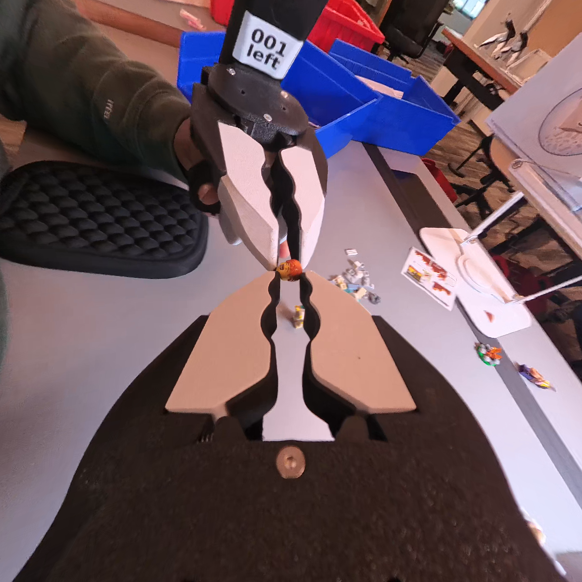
(1) Find the distance between point <21, 516> and the camera. Measure in meters.
Solution: 0.148 m
(2) Depth-wise, how much farther is point <456, 62> than point <36, 448>, in meters?
Solution: 1.457 m
(3) Taking depth into account, what's the distance between point <96, 134> and point <456, 62>, in meters?
Solution: 2.317 m
(4) Which is farther out, point <393, 354> or point <77, 152>?
Solution: point <77, 152>
(5) For point <96, 134> and point <195, 172>, whose distance to the camera is larger?
Solution: point <96, 134>
(6) In the actual world, point <393, 354> is how far from point <77, 152>, in meters?
Solution: 0.397 m
